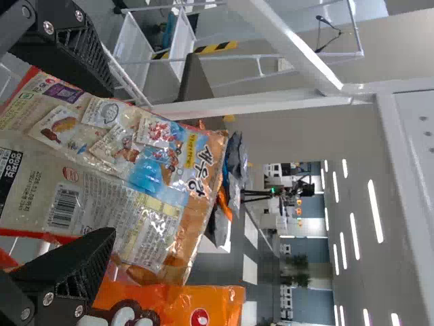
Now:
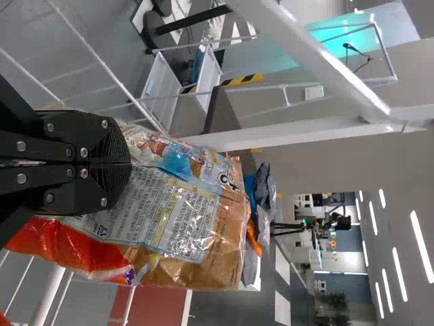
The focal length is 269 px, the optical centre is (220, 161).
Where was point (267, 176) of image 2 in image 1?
[239, 144]
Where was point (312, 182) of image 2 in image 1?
[282, 152]
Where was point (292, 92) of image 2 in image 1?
[266, 63]
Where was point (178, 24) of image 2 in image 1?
out of view
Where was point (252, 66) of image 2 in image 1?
[228, 32]
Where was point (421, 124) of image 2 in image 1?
[366, 98]
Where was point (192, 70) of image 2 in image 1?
[164, 35]
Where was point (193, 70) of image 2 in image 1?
[166, 34]
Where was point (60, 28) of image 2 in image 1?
out of view
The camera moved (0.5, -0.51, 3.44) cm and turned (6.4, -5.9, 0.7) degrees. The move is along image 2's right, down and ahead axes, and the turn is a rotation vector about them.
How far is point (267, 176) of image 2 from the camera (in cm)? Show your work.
Match in image 1: (239, 144)
Lens distortion: small
Corrected for the turn = (239, 144) rotated by (-6.4, 5.9, -0.7) degrees = (267, 174)
Parallax in y = 174 - 176 = -2 px, too small to triangulate
Depth: about 144.2 cm
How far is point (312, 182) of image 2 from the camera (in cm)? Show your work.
Match in image 1: (282, 152)
Lens distortion: small
Corrected for the turn = (282, 152) rotated by (-6.4, 5.9, -0.7) degrees = (312, 181)
Parallax in y = 181 - 182 = -1 px, too small to triangulate
Depth: about 200.8 cm
